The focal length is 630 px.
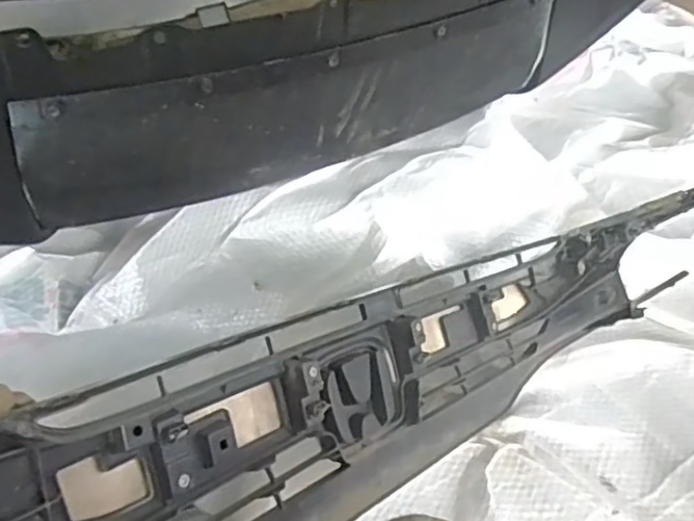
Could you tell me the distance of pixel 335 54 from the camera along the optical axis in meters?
0.83

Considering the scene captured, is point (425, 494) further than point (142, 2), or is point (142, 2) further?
point (142, 2)

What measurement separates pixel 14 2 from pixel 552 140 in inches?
41.82

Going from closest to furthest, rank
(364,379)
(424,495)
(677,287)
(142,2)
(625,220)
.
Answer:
1. (364,379)
2. (424,495)
3. (625,220)
4. (677,287)
5. (142,2)

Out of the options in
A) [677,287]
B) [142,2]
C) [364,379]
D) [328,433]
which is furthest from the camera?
[142,2]

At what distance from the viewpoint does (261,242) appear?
913mm

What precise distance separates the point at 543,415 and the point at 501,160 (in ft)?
1.31

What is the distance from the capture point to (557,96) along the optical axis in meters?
1.53

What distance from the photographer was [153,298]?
96.2cm

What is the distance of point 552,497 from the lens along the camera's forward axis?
812 millimetres

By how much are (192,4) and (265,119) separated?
532 millimetres

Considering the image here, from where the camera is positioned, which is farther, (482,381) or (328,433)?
(482,381)

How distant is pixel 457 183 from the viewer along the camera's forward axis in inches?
38.63

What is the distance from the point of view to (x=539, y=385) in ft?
3.11

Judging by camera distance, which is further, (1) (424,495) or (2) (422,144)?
(2) (422,144)

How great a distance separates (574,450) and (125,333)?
68.3 centimetres

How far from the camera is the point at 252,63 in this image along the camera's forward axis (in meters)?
0.78

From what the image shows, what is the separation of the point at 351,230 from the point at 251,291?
196mm

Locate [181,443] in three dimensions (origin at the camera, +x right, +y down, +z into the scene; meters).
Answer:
(-0.130, 0.142, 0.497)

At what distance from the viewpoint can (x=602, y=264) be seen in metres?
0.93

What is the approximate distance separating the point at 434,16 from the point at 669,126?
0.80 metres

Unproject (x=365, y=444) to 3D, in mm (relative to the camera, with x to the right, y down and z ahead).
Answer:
(19, 196, 692)

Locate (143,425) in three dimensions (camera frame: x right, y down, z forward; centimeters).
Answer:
(-14.5, 11.7, 45.1)
